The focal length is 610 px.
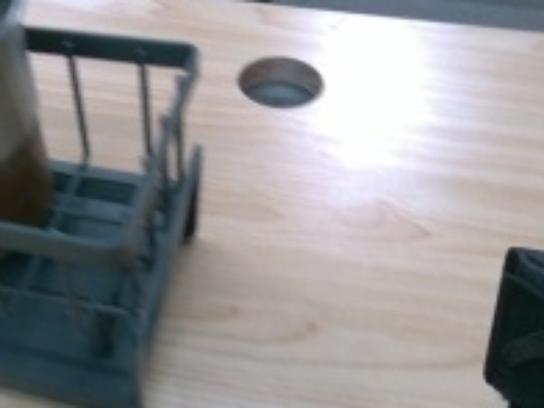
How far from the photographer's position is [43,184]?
0.681ft

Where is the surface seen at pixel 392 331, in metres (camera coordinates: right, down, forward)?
(0.048, 0.053, 0.259)

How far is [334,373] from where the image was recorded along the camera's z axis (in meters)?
0.244

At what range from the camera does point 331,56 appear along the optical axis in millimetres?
390

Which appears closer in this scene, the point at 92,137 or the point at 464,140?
the point at 92,137

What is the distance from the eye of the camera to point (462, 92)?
0.374 meters

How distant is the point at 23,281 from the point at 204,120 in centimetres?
15.3

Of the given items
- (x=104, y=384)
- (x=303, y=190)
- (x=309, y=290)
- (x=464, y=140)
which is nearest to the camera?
(x=104, y=384)

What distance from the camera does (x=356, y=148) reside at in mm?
333

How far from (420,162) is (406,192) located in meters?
0.025

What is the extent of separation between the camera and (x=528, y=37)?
0.419m

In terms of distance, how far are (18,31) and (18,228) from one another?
5.8 centimetres

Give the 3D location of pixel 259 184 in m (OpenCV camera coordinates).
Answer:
(-0.008, -0.010, 0.309)

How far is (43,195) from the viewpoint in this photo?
0.210 meters

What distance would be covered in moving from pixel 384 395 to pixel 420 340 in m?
0.031

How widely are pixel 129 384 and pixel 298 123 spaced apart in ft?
0.602

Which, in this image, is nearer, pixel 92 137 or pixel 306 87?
pixel 92 137

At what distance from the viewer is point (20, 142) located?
0.183 metres

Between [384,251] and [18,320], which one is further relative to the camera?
[384,251]

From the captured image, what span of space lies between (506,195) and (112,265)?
228 mm

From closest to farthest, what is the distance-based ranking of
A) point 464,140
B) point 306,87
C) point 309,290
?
point 309,290
point 464,140
point 306,87

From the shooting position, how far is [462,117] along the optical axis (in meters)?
0.358

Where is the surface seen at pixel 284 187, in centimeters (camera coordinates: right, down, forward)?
(0.5, -0.8, 31.0)
